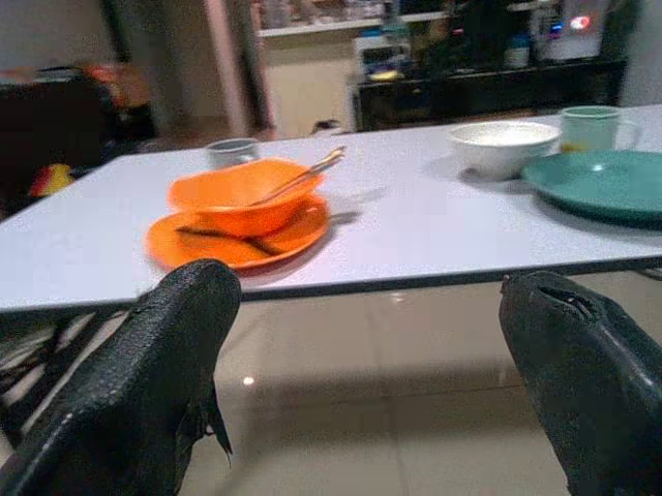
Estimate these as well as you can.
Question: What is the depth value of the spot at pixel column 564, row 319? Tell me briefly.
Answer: Around 75 mm.

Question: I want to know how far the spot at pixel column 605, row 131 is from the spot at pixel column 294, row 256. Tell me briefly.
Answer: Best guess: 491 mm.

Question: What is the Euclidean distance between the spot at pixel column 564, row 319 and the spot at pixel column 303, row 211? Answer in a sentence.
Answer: It's about 457 mm.

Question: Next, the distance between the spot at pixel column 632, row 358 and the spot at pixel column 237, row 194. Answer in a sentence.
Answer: That's roughly 520 mm.

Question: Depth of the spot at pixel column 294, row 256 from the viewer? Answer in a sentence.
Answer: I'd say 443 mm.

